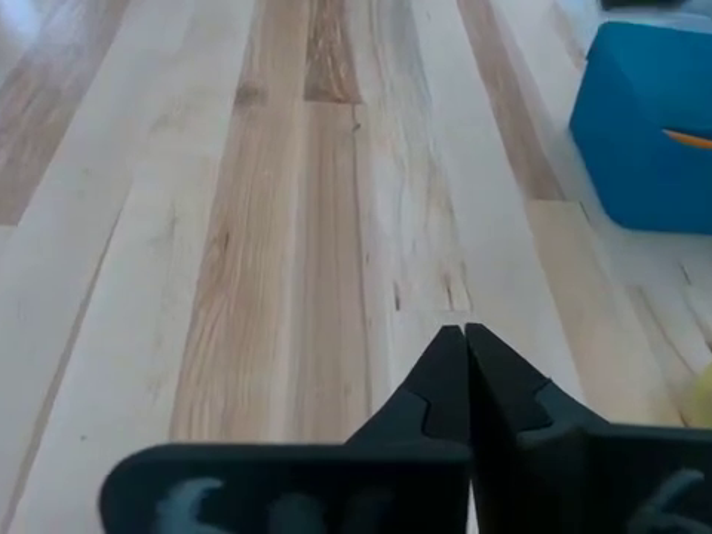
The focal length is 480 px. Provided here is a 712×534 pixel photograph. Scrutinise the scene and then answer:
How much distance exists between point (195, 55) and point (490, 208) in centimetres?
23.1

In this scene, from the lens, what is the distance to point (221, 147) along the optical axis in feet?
0.951

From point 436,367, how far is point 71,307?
0.638 feet

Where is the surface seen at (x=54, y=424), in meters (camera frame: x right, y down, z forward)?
(-0.112, 0.059, 0.189)

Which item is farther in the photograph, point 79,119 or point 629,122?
point 79,119

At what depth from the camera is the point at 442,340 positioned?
0.310ft

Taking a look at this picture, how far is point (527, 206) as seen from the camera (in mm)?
279

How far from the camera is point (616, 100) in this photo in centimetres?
26.6

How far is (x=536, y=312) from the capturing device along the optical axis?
23.4cm

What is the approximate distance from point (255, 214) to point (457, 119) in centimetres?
15.8

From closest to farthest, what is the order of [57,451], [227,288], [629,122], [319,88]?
[57,451] → [227,288] → [629,122] → [319,88]

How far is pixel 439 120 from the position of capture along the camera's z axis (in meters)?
0.324

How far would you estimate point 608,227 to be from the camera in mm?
274

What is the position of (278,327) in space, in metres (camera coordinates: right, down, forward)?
(-0.034, 0.027, 0.220)

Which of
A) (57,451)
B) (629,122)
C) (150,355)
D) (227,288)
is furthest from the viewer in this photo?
(629,122)

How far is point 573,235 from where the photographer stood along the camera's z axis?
0.269 m

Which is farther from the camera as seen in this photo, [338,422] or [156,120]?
[156,120]

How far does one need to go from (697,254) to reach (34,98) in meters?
0.406

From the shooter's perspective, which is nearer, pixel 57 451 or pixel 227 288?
pixel 57 451

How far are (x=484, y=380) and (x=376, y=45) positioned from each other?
356mm

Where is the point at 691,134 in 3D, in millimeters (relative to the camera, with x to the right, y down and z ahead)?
(253, -100, 338)

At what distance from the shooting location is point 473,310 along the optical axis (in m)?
0.233

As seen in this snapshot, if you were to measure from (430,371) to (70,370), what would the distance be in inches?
7.03
